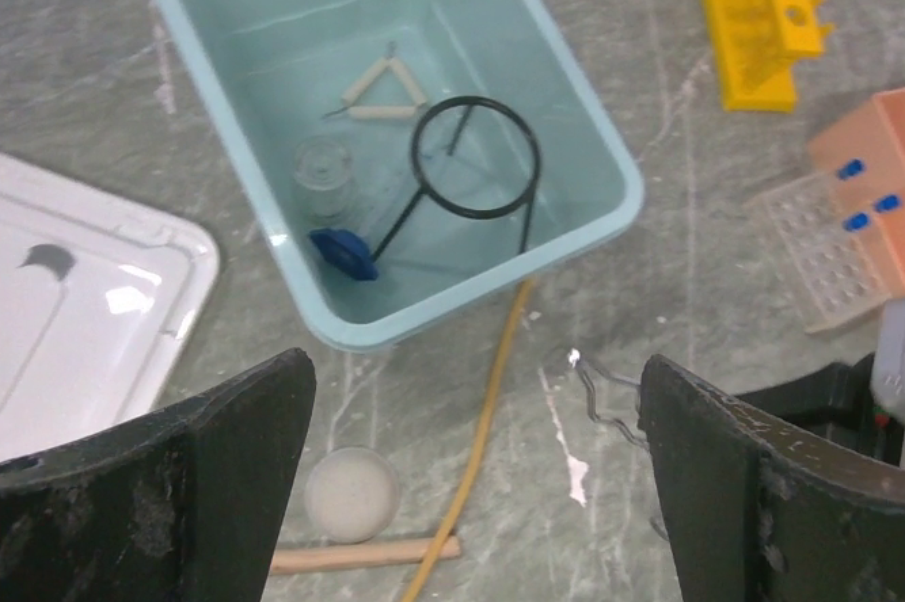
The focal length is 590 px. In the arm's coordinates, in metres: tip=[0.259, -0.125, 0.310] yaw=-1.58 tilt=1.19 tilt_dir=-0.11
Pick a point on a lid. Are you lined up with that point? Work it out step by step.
Lid: pixel (71, 274)
Spot straight below the gripper: (395, 427)
Error right in the image ≈ -0.231 m
Error up in the image ≈ 0.098 m
Image right, in the arm's axes = (cos(yaw), sin(yaw)) = (cos(-1.58), sin(-1.58)) = (-0.009, -1.000)
Image up, in the arm's axes = (-sin(yaw), cos(yaw)) = (1.000, -0.009)
Move = error right × image right + error up × image up = -0.231 × (-0.009, -1.000) + 0.098 × (1.000, -0.009) = (0.100, 0.230) m
Target = tip + move = (0.259, -0.125) + (0.100, 0.230) = (0.359, 0.105) m
Length of the move = √(0.100² + 0.230²) = 0.251 m
Lined up (within 0.02 m)? 0.251 ≥ 0.02, so no
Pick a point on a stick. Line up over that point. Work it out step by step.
Stick: pixel (371, 555)
Spot straight below the gripper: (395, 427)
Error right in the image ≈ -0.012 m
Error up in the image ≈ -0.086 m
Image right, in the arm's axes = (cos(yaw), sin(yaw)) = (cos(-1.58), sin(-1.58)) = (-0.009, -1.000)
Image up, in the arm's axes = (-sin(yaw), cos(yaw)) = (1.000, -0.009)
Move = error right × image right + error up × image up = -0.012 × (-0.009, -1.000) + (-0.086) × (1.000, -0.009) = (-0.086, 0.013) m
Target = tip + move = (0.259, -0.125) + (-0.086, 0.013) = (0.173, -0.112) m
Length of the move = √((-0.086)² + 0.013²) = 0.087 m
Lined up before the move (within 0.02 m)? 0.087 ≥ 0.02, so no
